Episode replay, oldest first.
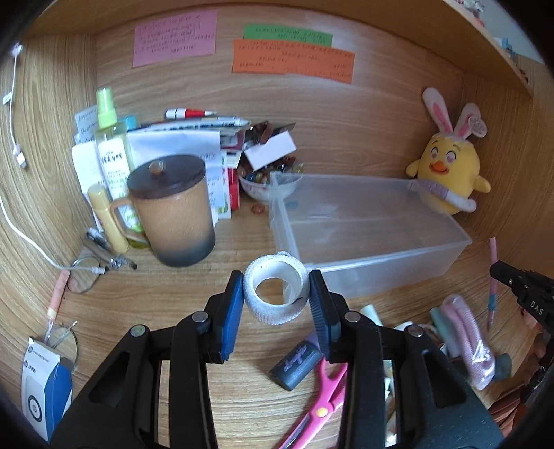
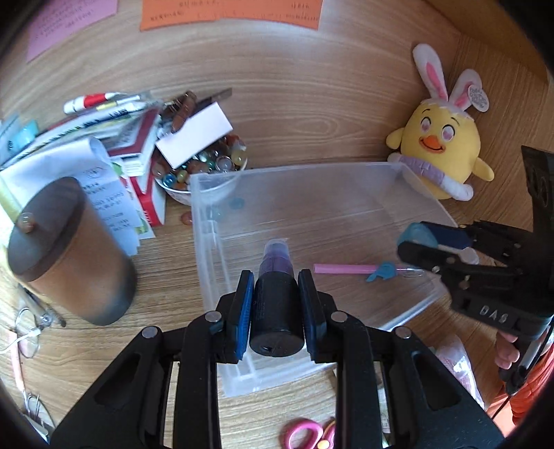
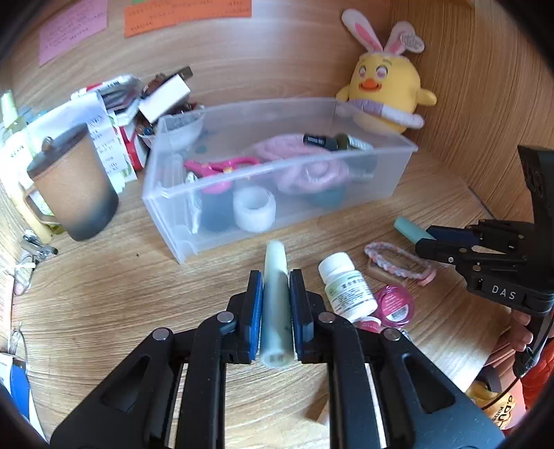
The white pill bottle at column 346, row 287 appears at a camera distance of 5.2 in.
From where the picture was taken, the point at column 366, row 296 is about 4.9 in away.
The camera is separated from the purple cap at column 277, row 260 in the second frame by 4.9 in.
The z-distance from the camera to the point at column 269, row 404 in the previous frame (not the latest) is 4.9 in.
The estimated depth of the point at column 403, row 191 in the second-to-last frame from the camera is 9.7 in.
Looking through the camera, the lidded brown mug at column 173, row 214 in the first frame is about 7.5 in away.
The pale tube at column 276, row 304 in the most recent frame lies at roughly 3.9 in from the camera.
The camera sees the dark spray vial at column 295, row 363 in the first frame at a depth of 5.7 in.
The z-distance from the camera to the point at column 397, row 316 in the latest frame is 5.2 in.
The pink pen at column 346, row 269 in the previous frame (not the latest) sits 8.1 in from the camera.
